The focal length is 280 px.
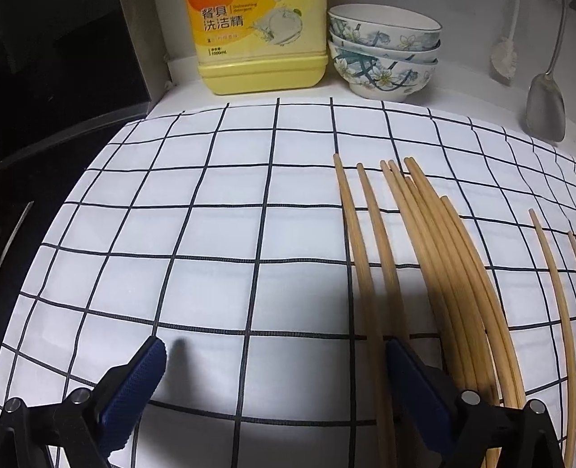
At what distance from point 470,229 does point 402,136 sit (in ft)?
0.316

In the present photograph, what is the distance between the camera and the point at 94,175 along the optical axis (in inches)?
7.18

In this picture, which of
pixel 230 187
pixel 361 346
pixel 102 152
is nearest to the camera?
pixel 361 346

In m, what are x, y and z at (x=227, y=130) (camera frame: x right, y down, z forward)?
(-0.047, -0.084, 0.208)

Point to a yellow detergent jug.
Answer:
(255, 24)

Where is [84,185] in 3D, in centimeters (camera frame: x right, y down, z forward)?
(-16.1, -4.3, 17.4)

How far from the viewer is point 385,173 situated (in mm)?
178

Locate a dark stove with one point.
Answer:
[6, 141]

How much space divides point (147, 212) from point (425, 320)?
174mm

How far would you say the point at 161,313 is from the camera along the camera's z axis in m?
0.121

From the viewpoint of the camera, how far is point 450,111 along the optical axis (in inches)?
10.30

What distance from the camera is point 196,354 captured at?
11.0 centimetres

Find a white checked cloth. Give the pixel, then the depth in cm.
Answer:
(203, 240), 14.9 cm

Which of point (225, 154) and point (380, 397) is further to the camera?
point (225, 154)

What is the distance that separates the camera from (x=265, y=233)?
0.151 metres

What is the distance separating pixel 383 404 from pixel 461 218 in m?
0.127

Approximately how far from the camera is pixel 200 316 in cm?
12.1

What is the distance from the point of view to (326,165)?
0.184m

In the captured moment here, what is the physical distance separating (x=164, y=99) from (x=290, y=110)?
0.184 meters

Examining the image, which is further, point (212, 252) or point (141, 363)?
point (212, 252)
